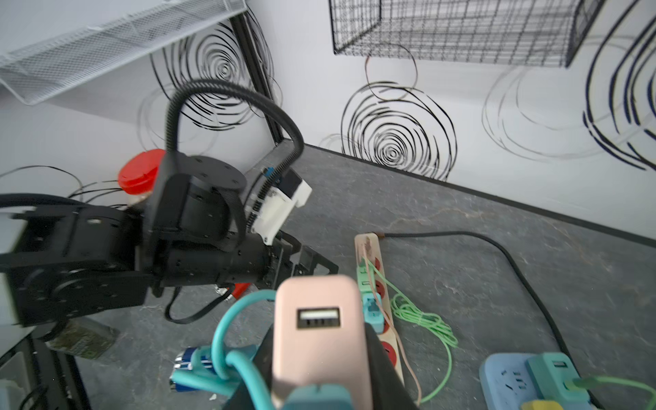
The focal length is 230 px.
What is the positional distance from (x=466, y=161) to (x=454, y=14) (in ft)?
0.888

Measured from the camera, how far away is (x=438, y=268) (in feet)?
1.382

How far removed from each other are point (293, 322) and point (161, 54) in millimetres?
689

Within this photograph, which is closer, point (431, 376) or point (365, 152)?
point (431, 376)

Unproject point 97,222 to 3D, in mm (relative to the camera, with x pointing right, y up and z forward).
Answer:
(-184, -15, 189)

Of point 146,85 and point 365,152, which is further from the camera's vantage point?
point 365,152

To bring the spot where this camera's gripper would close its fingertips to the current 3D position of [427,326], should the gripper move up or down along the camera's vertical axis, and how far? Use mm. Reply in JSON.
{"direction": "down", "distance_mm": 118}

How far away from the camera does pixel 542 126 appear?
40.8 cm

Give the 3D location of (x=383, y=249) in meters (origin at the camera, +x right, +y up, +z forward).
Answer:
(0.128, -0.087, 0.466)

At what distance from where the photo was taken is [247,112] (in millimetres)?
750

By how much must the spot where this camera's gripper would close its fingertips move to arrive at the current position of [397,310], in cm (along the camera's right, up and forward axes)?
(12.3, -10.8, 27.0)

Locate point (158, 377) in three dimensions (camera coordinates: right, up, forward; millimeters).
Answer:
(-276, -275, 391)

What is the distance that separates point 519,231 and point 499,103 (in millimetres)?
228

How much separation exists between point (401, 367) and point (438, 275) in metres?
0.162

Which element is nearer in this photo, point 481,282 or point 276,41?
point 481,282

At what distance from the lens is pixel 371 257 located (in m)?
0.426

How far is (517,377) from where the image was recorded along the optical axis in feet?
0.933

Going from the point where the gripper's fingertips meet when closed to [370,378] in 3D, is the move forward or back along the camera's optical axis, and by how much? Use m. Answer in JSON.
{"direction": "back", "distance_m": 0.026}

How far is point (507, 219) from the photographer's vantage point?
1.503 ft

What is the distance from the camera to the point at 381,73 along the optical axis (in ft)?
1.720

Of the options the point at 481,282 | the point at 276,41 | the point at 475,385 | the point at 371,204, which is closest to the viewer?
the point at 475,385

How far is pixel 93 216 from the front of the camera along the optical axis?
7.58 inches

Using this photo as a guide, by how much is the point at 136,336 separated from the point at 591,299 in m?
0.781

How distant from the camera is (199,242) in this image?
218mm

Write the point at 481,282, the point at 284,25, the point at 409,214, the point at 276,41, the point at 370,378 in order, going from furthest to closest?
1. the point at 276,41
2. the point at 284,25
3. the point at 409,214
4. the point at 481,282
5. the point at 370,378

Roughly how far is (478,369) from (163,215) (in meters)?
0.427

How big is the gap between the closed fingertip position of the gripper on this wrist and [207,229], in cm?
15.8
